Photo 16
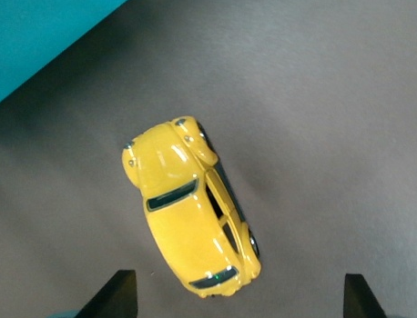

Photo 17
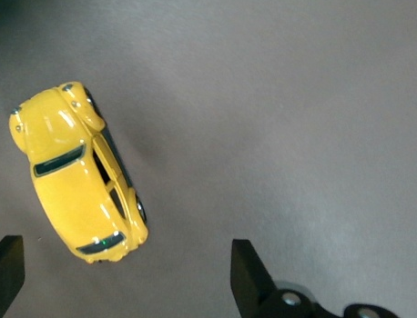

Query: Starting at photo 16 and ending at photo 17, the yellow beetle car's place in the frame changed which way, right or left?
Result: Left
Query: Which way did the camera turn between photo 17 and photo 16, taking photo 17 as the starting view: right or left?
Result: Left
